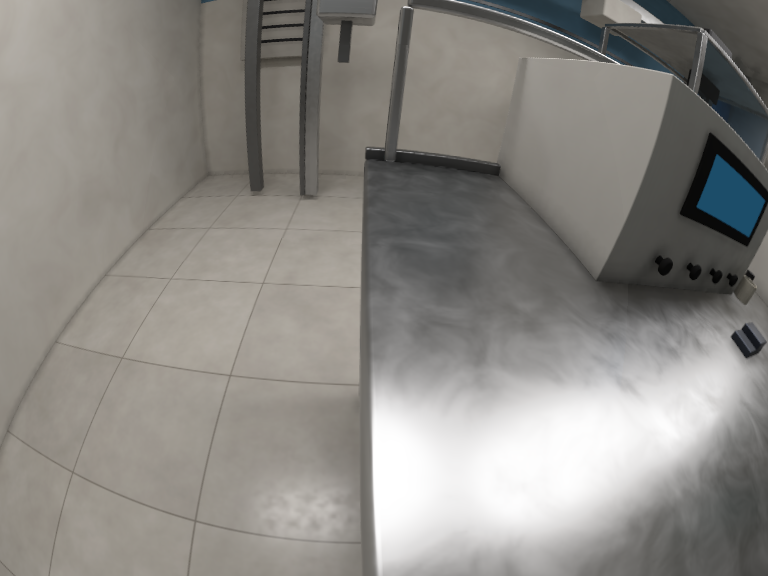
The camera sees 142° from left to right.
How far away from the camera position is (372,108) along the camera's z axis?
259.8 centimetres

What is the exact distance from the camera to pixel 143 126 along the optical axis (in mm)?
1609

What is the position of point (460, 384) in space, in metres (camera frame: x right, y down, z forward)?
(0.053, 0.067, 0.203)

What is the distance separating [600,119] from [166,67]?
9.593 ft

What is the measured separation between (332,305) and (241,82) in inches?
97.20

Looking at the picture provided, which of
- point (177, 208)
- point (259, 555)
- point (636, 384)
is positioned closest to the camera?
point (636, 384)

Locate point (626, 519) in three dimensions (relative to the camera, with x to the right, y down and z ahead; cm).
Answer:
(15.7, 15.0, 11.6)

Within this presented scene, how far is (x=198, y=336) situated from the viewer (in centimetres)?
124.0

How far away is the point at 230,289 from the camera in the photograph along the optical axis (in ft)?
4.958

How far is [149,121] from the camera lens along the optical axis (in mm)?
1663

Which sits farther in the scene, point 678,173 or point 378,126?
point 378,126

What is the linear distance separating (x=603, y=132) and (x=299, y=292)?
57.71 inches

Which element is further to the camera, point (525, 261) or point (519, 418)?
point (525, 261)

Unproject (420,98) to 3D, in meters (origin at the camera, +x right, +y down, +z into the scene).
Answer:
(0.345, -1.792, 2.547)

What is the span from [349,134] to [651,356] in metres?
3.028

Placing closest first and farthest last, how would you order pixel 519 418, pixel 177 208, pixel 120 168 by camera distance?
pixel 519 418, pixel 120 168, pixel 177 208

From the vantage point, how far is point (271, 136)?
269.4 centimetres

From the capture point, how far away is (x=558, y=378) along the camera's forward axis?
0.211 m

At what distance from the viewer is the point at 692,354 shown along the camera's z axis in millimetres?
236

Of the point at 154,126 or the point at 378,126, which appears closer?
the point at 154,126

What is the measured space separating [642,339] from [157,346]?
161.8cm

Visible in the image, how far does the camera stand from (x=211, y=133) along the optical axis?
2583mm

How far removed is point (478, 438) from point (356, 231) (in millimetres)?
1999
